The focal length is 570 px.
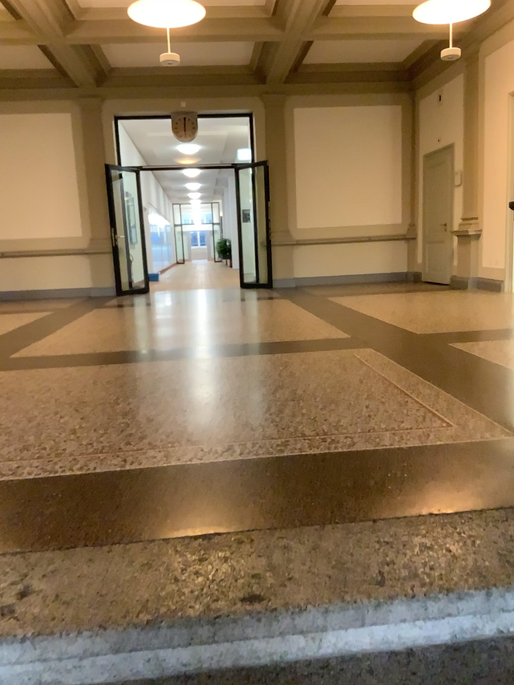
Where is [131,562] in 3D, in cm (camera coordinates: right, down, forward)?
(-32, 58, 146)

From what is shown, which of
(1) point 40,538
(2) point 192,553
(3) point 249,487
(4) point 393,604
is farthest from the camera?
(3) point 249,487

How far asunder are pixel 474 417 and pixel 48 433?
187 cm

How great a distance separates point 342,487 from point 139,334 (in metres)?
3.31

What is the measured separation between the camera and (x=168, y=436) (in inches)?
94.4

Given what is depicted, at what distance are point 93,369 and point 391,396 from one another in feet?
6.38

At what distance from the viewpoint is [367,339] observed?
4328 mm

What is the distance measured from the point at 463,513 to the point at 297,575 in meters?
0.57

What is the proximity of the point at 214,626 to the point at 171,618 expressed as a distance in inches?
3.8

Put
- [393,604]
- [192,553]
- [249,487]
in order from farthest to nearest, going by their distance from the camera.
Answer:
[249,487]
[192,553]
[393,604]

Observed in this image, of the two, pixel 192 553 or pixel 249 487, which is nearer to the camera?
pixel 192 553

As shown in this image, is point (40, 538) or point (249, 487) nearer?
point (40, 538)

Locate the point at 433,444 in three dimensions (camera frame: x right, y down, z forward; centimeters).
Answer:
(68, 42, 220)

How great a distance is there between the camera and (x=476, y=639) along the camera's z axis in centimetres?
132

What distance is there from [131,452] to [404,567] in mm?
1194

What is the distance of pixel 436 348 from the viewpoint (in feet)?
12.9

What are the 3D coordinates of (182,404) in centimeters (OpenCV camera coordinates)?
(-37, 35, 288)

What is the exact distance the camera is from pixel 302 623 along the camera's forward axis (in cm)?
127

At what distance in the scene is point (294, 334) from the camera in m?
4.66

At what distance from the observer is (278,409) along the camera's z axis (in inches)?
108

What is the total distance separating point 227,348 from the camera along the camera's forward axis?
4.27m

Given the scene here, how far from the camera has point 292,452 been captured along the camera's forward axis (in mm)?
2166

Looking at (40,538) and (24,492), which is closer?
(40,538)
